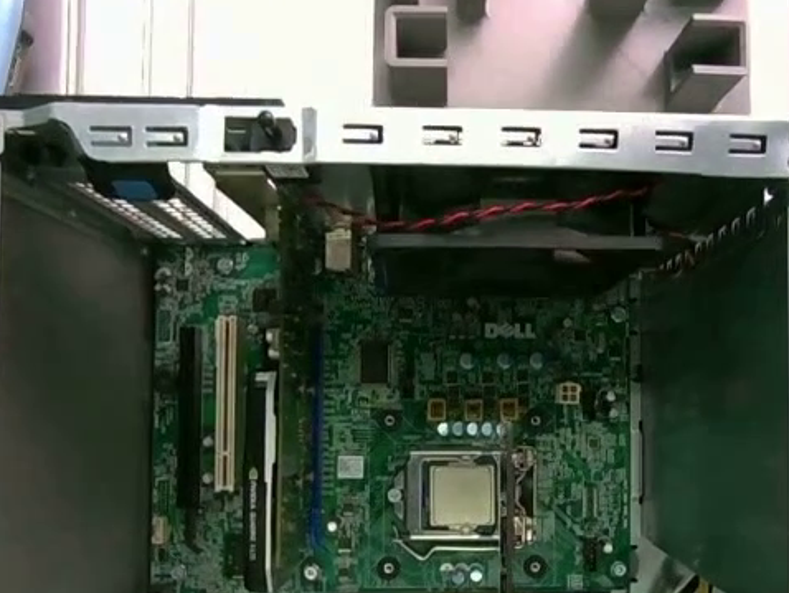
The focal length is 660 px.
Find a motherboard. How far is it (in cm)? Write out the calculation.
Position in the image: (350, 433)
Edges: (154, 467), (629, 486)
Span in the image = √((629 - 154)² + (486 - 467)²) = 475 px
Real span ≈ 24.3 cm
Distance from the camera = focal length · real span / span in the image = 660 · 24.3 / 475 = 33.8 cm
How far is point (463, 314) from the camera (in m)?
0.34
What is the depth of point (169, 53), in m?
0.35
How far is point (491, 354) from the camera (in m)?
0.34
